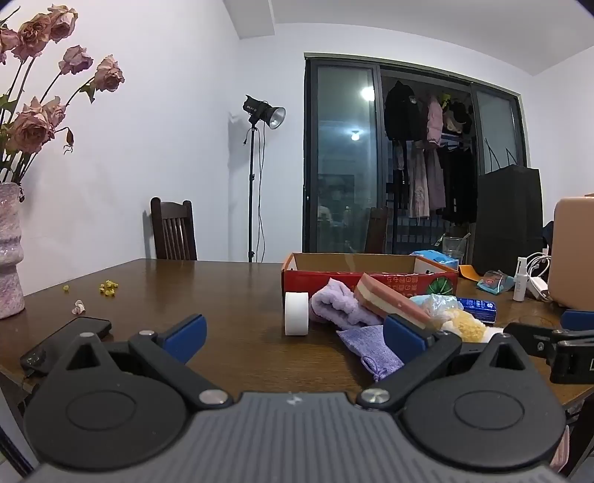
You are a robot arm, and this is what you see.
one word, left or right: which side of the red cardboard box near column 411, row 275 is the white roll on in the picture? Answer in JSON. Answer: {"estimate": "left"}
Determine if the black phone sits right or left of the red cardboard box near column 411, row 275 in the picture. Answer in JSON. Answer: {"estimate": "left"}
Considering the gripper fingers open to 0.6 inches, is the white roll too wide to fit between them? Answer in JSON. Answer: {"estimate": true}
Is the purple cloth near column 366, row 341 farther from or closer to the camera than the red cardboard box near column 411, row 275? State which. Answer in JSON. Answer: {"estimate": "closer"}
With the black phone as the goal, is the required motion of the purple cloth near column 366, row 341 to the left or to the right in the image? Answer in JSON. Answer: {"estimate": "left"}
